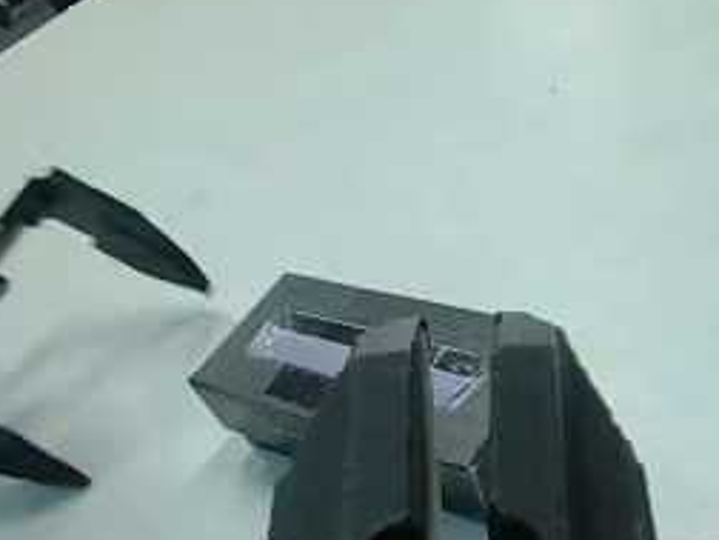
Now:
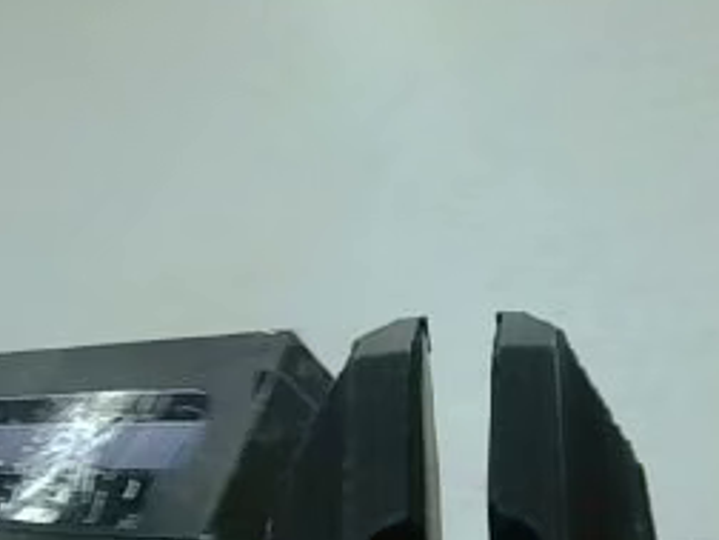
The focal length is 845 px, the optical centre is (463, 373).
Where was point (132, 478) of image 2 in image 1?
hidden
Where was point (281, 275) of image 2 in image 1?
[519, 270]
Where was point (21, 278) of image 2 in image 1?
[277, 205]
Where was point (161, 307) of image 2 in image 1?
[406, 266]
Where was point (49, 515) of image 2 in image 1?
hidden
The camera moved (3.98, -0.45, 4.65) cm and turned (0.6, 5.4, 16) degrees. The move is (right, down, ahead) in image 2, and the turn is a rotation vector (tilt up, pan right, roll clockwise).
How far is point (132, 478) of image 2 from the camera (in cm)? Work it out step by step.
Same point in image 1: hidden, so can't triangulate
Depth by eye ≈ 19.6 cm
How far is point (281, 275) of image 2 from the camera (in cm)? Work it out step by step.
Same point in image 1: (519, 270)
Lens distortion: small
Without the rotation = (519, 270) rotated by (-0.6, -5.4, -16) degrees = (411, 279)
Shift in x = 411 − 281 = 130 px
Pixels from centre = 411 − 463 = -52 px
Depth = (focal length × move right − pixels from centre × move ahead) ÷ shift = (845 × 3.98 − (-52) × 4.65) ÷ 130 = (3363.1 − (-241.8)) ÷ 130 = 3604.9 ÷ 130 = 27.7 cm
